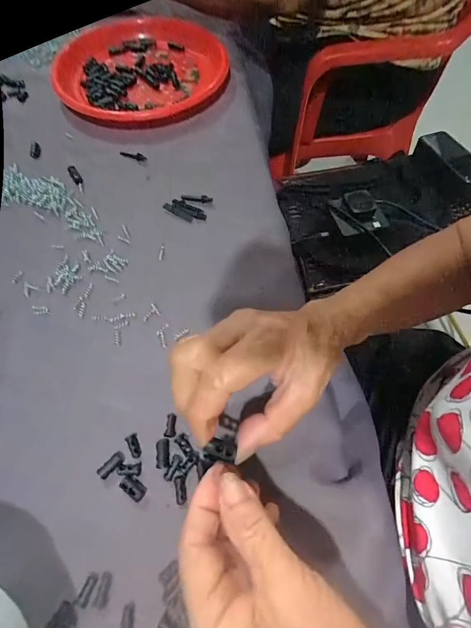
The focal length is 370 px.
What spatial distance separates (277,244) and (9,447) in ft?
0.941

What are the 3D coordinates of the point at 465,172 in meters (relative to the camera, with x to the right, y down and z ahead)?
(0.362, -0.222, 0.583)

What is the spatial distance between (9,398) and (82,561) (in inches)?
5.41

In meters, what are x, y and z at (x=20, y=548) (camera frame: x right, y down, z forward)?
(-0.145, 0.158, 0.249)

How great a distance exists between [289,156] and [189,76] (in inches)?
12.05

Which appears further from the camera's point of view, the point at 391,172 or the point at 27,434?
the point at 391,172

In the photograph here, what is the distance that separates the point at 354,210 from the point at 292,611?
1.664ft

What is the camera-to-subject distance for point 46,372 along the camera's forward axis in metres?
0.312

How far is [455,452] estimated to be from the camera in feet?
0.822

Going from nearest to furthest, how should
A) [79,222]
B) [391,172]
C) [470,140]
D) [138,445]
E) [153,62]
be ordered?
[138,445], [79,222], [153,62], [391,172], [470,140]

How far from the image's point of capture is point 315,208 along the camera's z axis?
1.877 ft

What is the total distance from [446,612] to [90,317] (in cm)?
34.1

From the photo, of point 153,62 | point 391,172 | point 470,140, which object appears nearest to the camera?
point 153,62

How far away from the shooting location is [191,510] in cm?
20.0

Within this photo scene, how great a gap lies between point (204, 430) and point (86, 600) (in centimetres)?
14.2

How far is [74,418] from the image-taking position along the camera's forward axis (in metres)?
0.298

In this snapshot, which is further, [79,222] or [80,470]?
[79,222]

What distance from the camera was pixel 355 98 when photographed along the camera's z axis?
0.649 meters

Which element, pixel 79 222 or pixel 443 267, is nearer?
pixel 443 267

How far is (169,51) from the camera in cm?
51.9

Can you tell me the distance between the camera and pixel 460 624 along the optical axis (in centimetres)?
23.4

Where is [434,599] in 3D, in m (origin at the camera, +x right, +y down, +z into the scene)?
(0.137, 0.197, 0.256)

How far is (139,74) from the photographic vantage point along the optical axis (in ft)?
1.613
